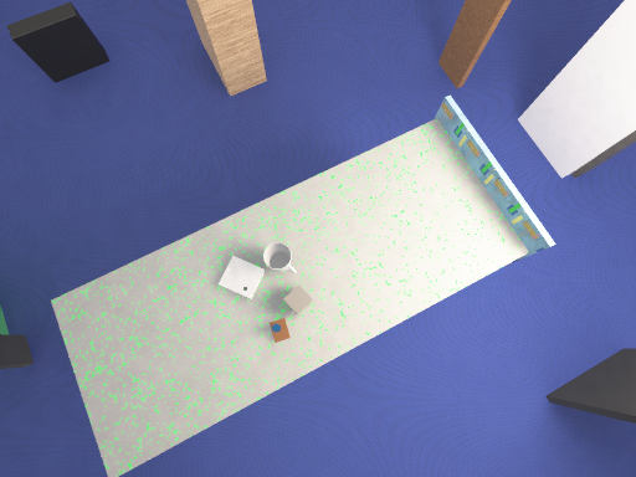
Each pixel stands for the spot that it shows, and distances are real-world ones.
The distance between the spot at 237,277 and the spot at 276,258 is 14 cm.
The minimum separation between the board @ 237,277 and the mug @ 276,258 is 2 cm.
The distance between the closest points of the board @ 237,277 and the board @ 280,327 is 9 cm.
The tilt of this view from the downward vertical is 16°.
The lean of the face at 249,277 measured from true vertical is 90°.
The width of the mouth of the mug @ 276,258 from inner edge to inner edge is 8 cm.
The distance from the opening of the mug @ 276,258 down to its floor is 8 cm.
